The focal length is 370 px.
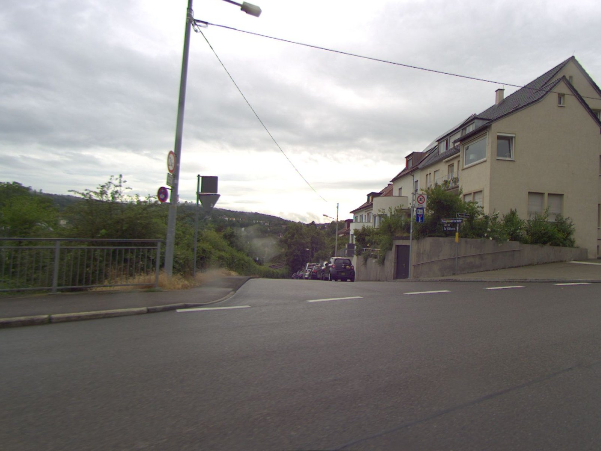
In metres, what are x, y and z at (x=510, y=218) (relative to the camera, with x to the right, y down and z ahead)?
(10.23, -0.34, 17.50)

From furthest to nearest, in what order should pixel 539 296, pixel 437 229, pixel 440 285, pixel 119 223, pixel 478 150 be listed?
1. pixel 478 150
2. pixel 437 229
3. pixel 119 223
4. pixel 440 285
5. pixel 539 296

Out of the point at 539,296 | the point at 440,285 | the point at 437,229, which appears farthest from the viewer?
the point at 437,229

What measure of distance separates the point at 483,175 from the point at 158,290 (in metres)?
17.9

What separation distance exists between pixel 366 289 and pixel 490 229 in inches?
390

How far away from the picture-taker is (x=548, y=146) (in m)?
19.9

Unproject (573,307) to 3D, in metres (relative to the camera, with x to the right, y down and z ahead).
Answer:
(5.48, 1.58, 7.13)

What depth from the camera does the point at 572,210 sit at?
19912 millimetres

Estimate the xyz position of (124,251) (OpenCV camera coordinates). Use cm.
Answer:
(-524, 74, 1138)

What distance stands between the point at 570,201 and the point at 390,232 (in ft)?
33.1

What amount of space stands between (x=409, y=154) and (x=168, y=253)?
31.9m

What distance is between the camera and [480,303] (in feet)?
25.1

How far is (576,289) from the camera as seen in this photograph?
9.42m

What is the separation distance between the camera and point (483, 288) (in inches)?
382

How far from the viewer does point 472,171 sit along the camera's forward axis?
21.2m

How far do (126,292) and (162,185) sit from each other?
9.79 feet

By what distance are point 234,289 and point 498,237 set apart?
1252cm

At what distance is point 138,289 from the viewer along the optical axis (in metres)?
9.00

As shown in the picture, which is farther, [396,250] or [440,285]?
[396,250]

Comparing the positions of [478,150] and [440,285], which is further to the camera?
[478,150]

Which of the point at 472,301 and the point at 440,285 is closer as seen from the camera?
the point at 472,301

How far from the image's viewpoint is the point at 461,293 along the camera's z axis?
8864mm

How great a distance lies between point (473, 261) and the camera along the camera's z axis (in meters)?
16.7
